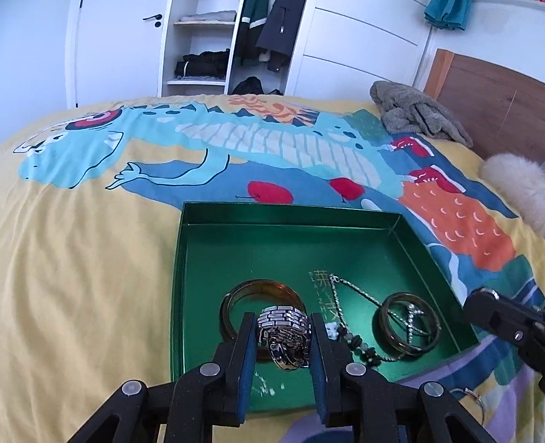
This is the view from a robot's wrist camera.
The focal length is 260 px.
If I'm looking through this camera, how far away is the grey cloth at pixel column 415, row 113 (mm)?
647 mm or so.
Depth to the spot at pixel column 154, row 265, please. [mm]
Looks like 244 mm.
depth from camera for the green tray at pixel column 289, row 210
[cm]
Depth: 31.6 cm.
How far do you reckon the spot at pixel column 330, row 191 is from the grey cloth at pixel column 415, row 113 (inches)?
Best guess: 19.8 in.
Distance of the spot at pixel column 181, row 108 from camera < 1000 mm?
Yes
